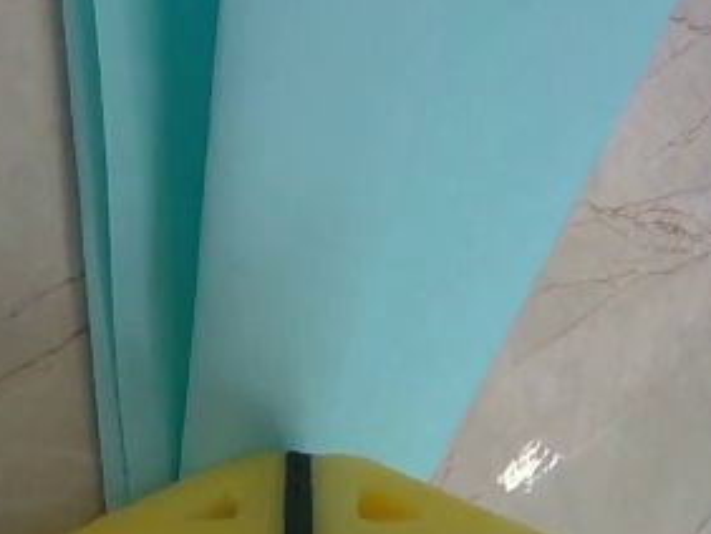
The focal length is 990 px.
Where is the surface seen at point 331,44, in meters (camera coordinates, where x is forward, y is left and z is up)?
(0.094, 0.002, 0.022)

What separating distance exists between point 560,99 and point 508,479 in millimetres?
47

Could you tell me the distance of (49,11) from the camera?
0.246ft

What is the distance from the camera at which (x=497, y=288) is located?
11.9 centimetres

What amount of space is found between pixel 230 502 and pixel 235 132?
0.031 meters

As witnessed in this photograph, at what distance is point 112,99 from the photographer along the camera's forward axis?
79 mm

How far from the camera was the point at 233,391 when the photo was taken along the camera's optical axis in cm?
9.2

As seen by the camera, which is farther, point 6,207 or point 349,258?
point 349,258

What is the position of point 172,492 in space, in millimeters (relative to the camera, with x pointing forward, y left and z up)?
(84, 15, -18)

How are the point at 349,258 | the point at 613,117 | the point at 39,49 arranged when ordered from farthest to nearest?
the point at 613,117 > the point at 349,258 > the point at 39,49

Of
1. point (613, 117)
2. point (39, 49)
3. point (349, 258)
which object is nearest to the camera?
point (39, 49)

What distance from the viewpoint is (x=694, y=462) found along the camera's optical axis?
0.161 m

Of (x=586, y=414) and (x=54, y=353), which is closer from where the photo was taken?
(x=54, y=353)

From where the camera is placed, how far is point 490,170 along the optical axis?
11.5 centimetres

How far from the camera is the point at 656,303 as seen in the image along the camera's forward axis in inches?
5.78

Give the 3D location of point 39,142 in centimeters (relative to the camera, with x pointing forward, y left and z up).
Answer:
(7.6, 2.5, 1.0)

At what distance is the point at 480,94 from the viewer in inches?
4.40

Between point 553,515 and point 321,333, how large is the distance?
0.053 meters

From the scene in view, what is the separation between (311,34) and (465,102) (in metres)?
0.025

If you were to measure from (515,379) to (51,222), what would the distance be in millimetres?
66

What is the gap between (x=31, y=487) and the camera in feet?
0.266

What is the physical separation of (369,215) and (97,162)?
0.031 metres

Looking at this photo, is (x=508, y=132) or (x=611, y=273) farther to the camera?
(x=611, y=273)
